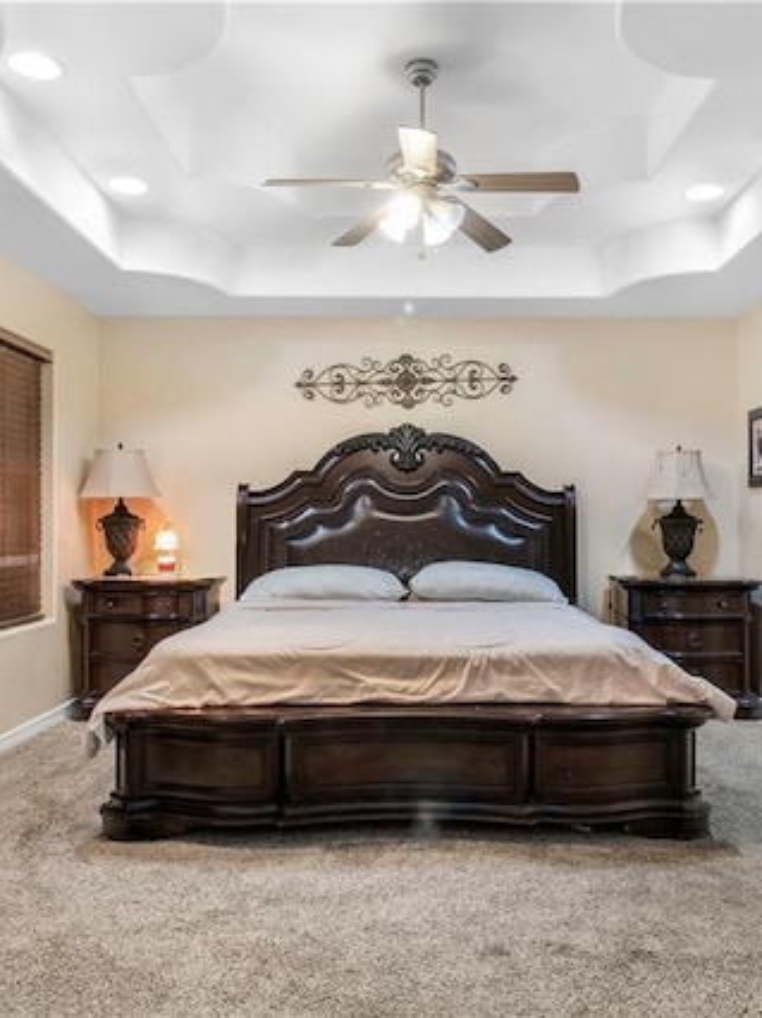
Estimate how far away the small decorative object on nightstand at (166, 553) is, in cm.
518.4
